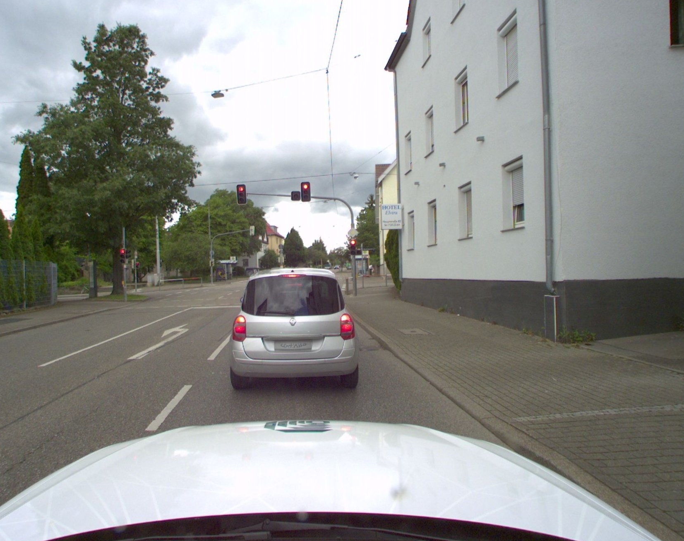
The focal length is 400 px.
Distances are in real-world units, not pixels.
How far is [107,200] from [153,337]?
14517 millimetres

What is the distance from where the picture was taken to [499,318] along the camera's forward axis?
9.62 metres

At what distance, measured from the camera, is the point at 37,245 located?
55.5 feet

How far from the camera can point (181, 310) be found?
51.5 ft

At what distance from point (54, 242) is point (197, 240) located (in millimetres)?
25404

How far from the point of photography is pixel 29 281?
51.6 ft

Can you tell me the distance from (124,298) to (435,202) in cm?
1904

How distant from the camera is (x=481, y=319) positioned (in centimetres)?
1042

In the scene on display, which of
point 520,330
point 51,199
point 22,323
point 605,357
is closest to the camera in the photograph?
point 605,357

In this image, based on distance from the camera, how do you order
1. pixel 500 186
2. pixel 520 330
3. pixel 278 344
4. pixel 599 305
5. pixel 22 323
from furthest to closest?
pixel 22 323, pixel 500 186, pixel 520 330, pixel 599 305, pixel 278 344

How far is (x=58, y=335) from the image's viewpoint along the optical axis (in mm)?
10122

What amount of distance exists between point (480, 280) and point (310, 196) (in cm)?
1275

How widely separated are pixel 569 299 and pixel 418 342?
2.63m

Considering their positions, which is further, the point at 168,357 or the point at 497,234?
the point at 497,234

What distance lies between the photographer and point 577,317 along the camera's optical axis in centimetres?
752

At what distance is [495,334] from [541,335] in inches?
30.6

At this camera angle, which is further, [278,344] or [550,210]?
[550,210]

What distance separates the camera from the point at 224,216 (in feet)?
208

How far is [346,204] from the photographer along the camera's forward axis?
2170cm

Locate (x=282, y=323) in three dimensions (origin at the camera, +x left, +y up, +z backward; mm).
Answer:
(745, -629, -4766)

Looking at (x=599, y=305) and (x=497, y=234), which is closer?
(x=599, y=305)

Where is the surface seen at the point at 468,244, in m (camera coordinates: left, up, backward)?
(-3.21, 0.68, -11.02)

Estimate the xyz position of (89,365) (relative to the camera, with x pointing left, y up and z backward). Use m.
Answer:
(4.29, -1.59, -6.31)
